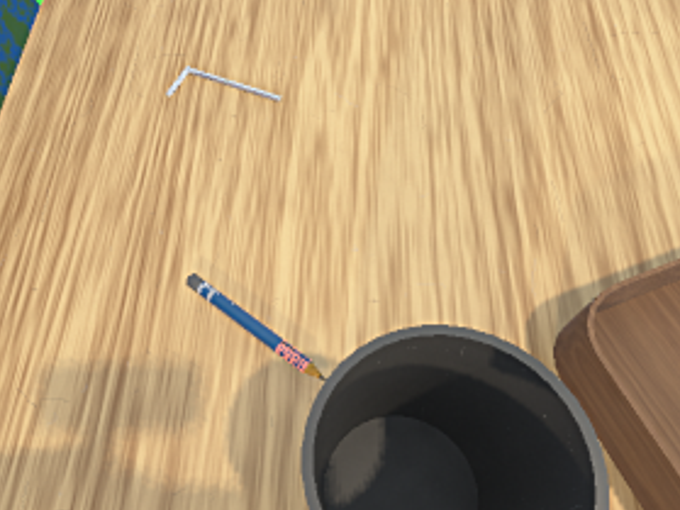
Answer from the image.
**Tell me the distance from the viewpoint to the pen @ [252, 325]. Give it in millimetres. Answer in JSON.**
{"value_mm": 255}

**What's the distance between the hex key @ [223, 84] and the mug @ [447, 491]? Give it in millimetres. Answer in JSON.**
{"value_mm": 291}

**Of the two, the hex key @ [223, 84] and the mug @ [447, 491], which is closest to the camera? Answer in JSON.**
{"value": "mug"}

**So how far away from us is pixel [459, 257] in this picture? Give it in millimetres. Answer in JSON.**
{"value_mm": 285}

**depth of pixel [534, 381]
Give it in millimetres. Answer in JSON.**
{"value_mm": 140}

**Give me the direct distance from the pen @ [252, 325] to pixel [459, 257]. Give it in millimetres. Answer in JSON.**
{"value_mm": 120}

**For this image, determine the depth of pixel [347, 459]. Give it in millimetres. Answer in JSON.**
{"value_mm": 226}

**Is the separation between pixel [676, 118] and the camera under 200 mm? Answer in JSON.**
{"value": false}

